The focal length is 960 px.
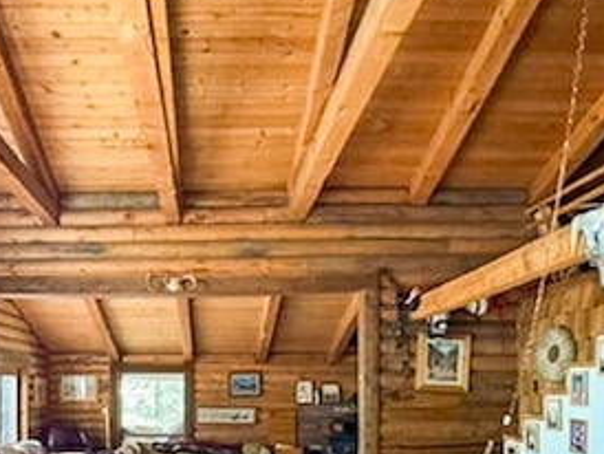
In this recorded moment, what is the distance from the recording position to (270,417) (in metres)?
14.0

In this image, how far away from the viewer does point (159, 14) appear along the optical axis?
5.58m

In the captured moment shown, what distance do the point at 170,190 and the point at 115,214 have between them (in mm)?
911

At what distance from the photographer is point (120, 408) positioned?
1414 cm

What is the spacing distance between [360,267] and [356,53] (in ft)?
13.0

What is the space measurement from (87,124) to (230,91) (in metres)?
1.24

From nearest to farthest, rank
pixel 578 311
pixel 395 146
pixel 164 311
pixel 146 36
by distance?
pixel 146 36, pixel 578 311, pixel 395 146, pixel 164 311

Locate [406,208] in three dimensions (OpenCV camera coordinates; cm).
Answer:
(94, -17, 879)

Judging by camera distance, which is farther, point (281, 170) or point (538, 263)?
point (281, 170)

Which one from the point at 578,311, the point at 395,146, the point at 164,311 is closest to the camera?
the point at 578,311

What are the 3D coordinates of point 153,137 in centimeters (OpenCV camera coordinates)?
(-106, -63, 669)

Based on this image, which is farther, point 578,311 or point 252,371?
point 252,371

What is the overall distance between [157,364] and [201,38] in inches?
338

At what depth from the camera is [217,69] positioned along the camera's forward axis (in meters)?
6.61

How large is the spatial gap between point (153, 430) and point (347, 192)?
682 centimetres

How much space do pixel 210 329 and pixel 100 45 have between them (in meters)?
7.28

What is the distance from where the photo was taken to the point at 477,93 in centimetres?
688

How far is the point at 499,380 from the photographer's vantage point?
29.4ft

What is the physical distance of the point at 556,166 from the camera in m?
8.40

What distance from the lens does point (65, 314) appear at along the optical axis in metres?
12.5

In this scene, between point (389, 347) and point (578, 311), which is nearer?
point (578, 311)

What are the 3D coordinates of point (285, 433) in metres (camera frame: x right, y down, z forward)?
(-0.26, 3.00, 14.02)

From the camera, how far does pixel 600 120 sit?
7403mm
